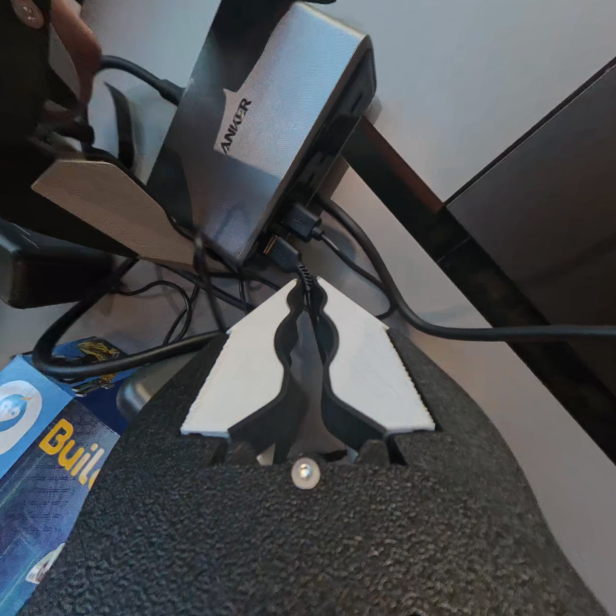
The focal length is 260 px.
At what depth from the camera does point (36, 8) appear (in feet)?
0.223

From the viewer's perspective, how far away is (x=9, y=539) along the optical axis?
0.447 ft

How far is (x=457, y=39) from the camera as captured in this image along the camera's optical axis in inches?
4.68

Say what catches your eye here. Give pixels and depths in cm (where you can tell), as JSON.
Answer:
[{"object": "hub", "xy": [266, 133], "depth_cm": 11.2}, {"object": "dark monitor", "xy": [550, 200], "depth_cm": 11.6}, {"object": "thin braided black cable", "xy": [305, 273]}, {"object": "blue printed box", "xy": [50, 450], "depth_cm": 15.4}]

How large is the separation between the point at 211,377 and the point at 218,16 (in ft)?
0.502

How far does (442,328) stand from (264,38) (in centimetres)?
14.8

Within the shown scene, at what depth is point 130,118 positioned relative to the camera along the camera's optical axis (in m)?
0.186

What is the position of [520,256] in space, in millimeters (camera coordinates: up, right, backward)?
(24, 101, -123)

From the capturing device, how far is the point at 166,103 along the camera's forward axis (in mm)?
174

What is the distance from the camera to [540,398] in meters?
0.131

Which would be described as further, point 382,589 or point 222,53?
point 222,53

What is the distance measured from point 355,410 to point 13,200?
0.127 metres

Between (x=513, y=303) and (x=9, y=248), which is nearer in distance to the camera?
(x=513, y=303)

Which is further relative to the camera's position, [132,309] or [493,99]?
[132,309]

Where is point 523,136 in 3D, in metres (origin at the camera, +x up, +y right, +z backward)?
(0.078, 0.097, -0.117)

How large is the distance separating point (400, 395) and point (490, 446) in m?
0.022

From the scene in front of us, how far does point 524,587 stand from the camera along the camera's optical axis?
0.039m

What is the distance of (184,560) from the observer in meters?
0.041
